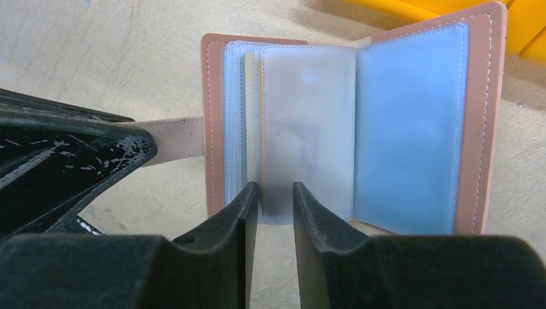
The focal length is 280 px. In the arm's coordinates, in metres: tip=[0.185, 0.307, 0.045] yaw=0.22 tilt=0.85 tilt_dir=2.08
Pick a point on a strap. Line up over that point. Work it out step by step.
Strap: at (177, 132)
Where the gripper would land: (276, 187)
Gap right in the image ≈ -0.040 m
Gap up in the image ≈ 0.029 m
Image right, in the arm's axes = (cos(yaw), sin(yaw)) = (cos(0.22), sin(0.22)) = (0.976, 0.218)
Image up, in the arm's axes = (-sin(yaw), cos(yaw)) = (-0.218, 0.976)
Move = gap right × image right + gap up × image up = -0.040 × (0.976, 0.218) + 0.029 × (-0.218, 0.976) = (-0.045, 0.020) m
Goal = tip + move = (0.185, 0.307) + (-0.045, 0.020) = (0.140, 0.327) m
Distance to move = √((-0.045)² + 0.020²) = 0.049 m
Lined up to begin with (within 0.02 m)? 0.049 ≥ 0.02, so no
